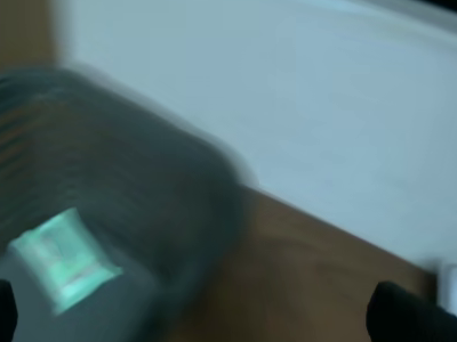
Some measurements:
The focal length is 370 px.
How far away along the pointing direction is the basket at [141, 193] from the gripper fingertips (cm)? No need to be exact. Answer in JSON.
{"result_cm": 32}
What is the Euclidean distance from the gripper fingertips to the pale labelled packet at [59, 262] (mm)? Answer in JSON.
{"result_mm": 448}
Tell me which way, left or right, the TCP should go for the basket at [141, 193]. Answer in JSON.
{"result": "left"}
